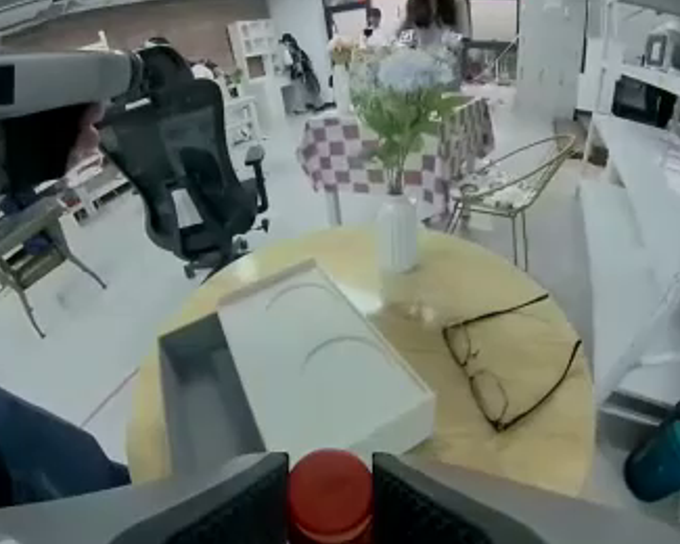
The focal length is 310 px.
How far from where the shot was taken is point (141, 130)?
0.977m

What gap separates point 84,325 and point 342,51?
2.087 m

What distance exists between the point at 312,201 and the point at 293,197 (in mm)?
215

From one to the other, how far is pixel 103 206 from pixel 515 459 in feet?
15.058

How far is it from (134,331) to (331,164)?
4.479 feet

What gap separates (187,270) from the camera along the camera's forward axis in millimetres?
1806

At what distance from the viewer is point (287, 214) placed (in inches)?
93.37

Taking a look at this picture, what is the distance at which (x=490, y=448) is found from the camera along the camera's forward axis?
26.4 cm

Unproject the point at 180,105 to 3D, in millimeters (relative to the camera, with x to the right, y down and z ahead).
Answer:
(-535, -576, 952)

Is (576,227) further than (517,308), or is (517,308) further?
(576,227)

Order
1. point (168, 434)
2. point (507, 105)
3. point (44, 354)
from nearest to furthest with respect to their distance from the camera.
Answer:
point (168, 434) < point (44, 354) < point (507, 105)

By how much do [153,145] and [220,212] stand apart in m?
0.375

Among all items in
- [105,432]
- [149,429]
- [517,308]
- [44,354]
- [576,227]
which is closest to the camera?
[149,429]

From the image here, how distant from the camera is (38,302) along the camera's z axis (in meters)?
1.937

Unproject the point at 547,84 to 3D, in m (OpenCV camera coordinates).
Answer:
(2.960, -2.731, 3.781)

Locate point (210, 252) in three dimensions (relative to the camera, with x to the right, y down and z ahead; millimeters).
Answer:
(-572, -93, 1335)

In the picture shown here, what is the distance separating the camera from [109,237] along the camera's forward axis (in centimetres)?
259.8

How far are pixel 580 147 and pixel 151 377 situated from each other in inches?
161.51

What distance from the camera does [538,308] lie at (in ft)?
1.279

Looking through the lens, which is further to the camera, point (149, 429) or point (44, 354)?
point (44, 354)

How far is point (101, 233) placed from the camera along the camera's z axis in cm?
273.9

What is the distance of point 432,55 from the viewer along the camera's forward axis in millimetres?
325

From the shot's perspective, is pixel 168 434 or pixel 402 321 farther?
pixel 402 321
